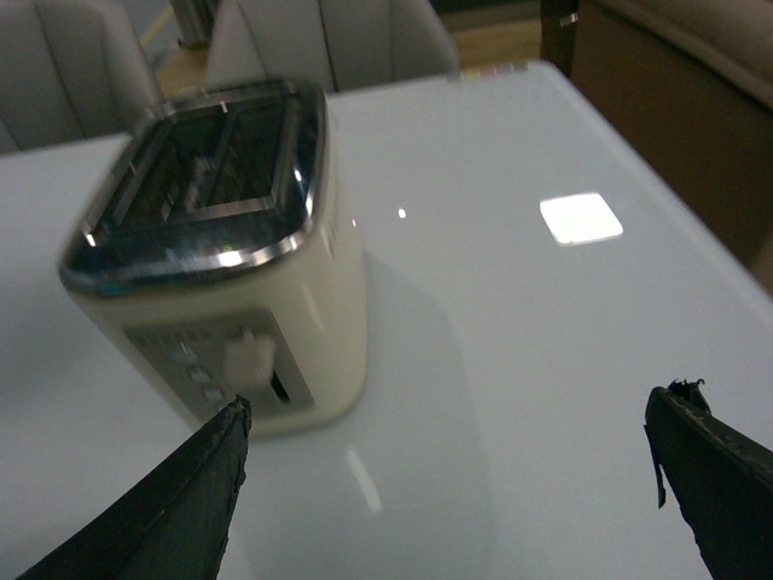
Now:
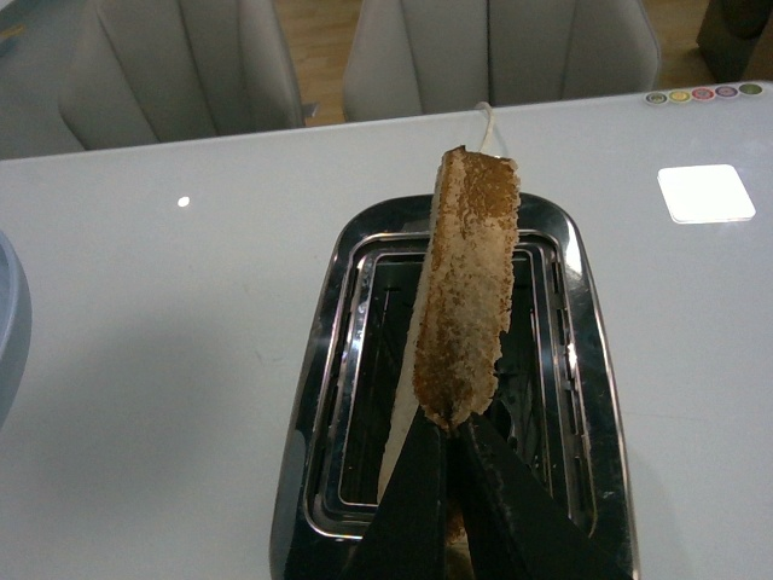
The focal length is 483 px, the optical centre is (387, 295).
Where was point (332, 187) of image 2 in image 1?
hidden
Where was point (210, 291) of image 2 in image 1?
hidden
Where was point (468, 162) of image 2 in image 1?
moved
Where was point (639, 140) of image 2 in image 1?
[440, 106]
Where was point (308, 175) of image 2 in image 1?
hidden
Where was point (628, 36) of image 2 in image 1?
[432, 42]
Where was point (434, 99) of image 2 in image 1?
hidden
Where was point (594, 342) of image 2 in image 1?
[315, 129]
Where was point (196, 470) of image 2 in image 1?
[53, 377]
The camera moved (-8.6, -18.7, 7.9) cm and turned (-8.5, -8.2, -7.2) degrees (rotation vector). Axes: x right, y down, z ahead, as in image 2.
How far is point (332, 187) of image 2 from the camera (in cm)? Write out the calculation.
Same point in image 1: hidden, so can't triangulate
Depth by eye ≈ 62.9 cm
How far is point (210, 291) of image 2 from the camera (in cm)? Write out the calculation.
Same point in image 1: hidden, so can't triangulate
Depth by eye ≈ 55.5 cm
